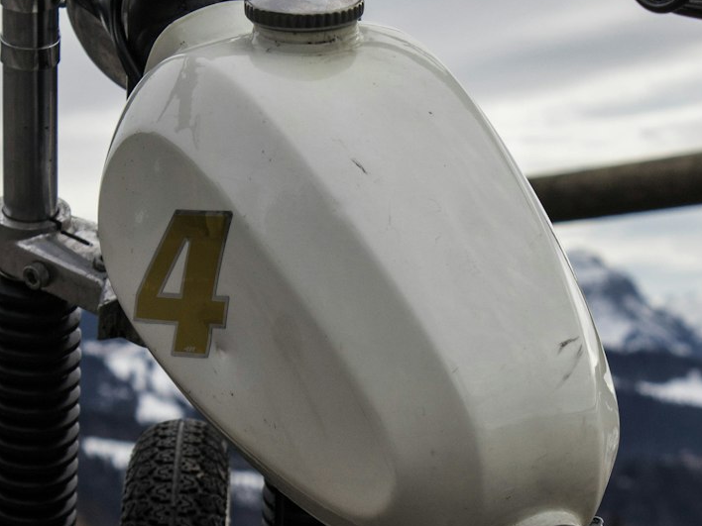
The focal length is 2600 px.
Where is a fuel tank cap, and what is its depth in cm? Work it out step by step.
Position in the image: (305, 4)
Edges: (244, 5), (363, 4)
Size in the image = sqrt((363 - 244)**2 + (5 - 4)**2) = 119 px
True size ~ 6.4 cm
Distance = focal length * true size / size in the image = 2600 * 6.4 / 119 = 139.8 cm
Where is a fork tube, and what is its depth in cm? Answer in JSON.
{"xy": [29, 459], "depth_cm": 168.9}
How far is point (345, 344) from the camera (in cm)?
130.1
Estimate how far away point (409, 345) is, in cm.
128.9
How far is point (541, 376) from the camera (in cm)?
130.5
